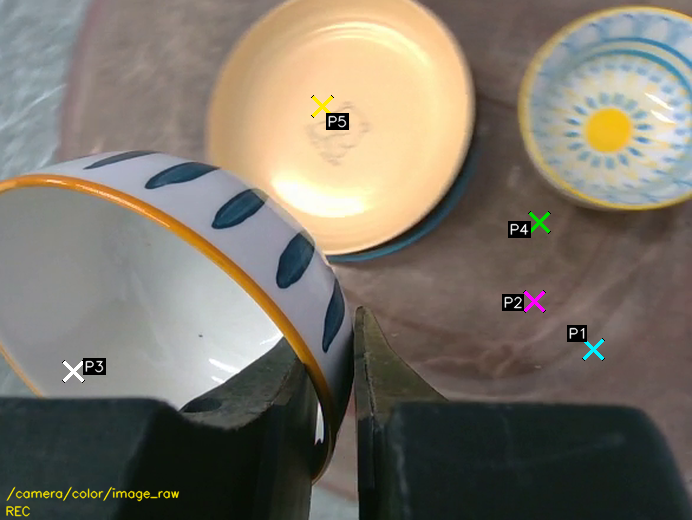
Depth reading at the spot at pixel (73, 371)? 6.2 inches
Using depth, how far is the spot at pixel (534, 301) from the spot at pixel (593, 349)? 2.1 inches
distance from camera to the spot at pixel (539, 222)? 13.9 inches
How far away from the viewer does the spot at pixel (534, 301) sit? 13.7 inches
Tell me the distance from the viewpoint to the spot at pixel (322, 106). 14.3 inches
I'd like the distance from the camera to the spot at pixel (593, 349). 13.2 inches
